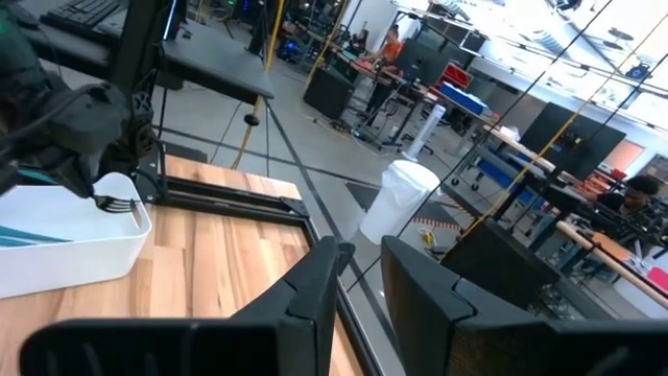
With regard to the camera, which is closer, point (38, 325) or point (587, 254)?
point (38, 325)

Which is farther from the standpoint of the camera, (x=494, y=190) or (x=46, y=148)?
(x=494, y=190)

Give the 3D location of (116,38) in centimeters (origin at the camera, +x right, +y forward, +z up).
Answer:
(-56.8, 88.2, 40.3)

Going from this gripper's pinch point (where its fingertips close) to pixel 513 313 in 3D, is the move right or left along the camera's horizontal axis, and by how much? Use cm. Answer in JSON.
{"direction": "right", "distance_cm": 2.2}

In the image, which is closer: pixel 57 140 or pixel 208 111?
pixel 57 140

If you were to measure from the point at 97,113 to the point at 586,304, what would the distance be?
2.698m

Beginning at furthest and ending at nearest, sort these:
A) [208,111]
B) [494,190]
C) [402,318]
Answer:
[494,190]
[208,111]
[402,318]

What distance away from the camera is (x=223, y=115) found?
10.881 feet

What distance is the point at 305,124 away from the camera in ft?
13.874

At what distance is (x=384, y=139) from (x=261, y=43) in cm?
383.7

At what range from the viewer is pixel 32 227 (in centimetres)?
44.3

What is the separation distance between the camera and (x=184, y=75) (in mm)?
917

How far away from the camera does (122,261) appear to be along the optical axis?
425mm

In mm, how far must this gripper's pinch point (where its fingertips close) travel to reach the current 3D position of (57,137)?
348

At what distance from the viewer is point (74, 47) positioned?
823 millimetres

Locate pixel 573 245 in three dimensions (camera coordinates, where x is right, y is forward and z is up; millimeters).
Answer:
(1773, 2442, -406)

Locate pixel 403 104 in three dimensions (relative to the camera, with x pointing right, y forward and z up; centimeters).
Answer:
(107.6, 503.4, 127.7)

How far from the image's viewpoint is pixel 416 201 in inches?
92.51

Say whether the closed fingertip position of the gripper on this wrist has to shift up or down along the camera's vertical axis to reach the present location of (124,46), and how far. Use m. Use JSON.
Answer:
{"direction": "up", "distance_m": 0.217}

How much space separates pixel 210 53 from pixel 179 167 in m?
0.502

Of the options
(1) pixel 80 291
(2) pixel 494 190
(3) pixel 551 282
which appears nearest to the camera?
(1) pixel 80 291

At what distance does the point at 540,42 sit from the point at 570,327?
6.232 m

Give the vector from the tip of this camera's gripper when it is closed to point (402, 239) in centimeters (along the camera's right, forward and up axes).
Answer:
(58.9, 274.3, -39.7)

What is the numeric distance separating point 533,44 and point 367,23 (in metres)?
2.529

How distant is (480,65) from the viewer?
533.7cm

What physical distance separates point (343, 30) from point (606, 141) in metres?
3.946

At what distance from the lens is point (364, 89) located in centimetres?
530.4
